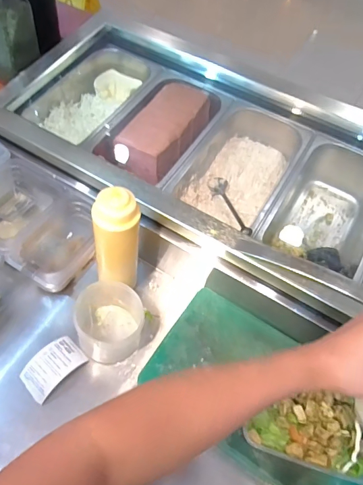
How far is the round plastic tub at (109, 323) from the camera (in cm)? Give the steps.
Edge pixels: (109, 281), (109, 364)
Real size ≈ 13.3 cm
Size in pixels = 364 − 281 = 83 px
Focal length ≈ 380 px
Depth = focal length × real size ÷ size in pixels = 380 × 13.3 ÷ 83 = 60.9 cm
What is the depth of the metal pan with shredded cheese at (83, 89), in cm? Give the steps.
Edge pixels: (47, 130), (138, 57)
Real size ≈ 25.3 cm
Size in pixels = √((138 − 47)² + (130 − 57)²) = 117 px
Depth = focal length × real size ÷ size in pixels = 380 × 25.3 ÷ 117 = 82.2 cm
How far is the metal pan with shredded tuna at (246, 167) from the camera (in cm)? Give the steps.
Edge pixels: (270, 114), (208, 215)
Real size ≈ 22.8 cm
Size in pixels = √((270 − 208)² + (215 − 114)²) = 119 px
Depth = focal length × real size ÷ size in pixels = 380 × 22.8 ÷ 119 = 72.8 cm
